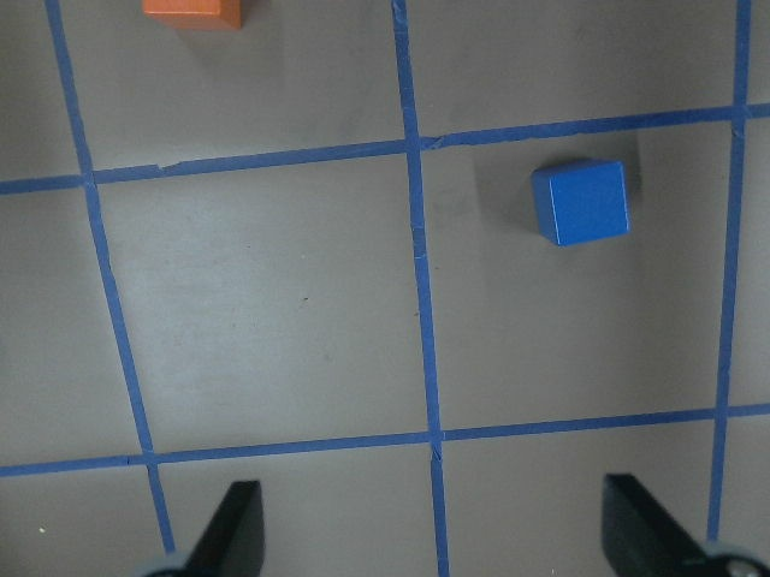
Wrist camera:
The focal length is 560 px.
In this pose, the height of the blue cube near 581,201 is 5.3 centimeters.
